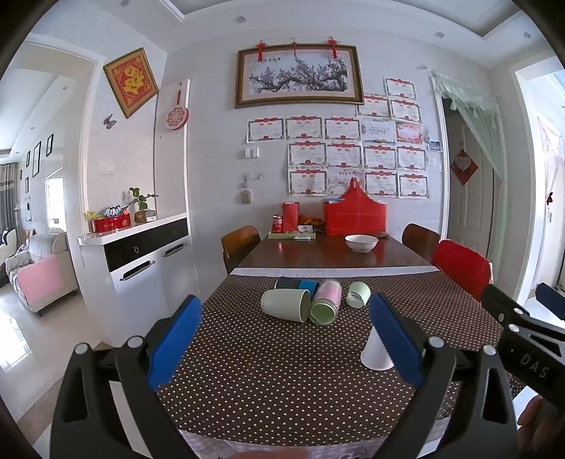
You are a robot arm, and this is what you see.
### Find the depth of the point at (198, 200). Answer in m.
Roughly 1.699 m.

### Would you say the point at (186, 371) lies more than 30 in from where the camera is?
No.

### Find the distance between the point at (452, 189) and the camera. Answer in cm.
Depth: 205.8 cm.

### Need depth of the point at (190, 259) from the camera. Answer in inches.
That's 69.1 in.

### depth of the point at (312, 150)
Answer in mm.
Estimated at 1510 mm.

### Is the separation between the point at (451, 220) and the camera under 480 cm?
Yes.

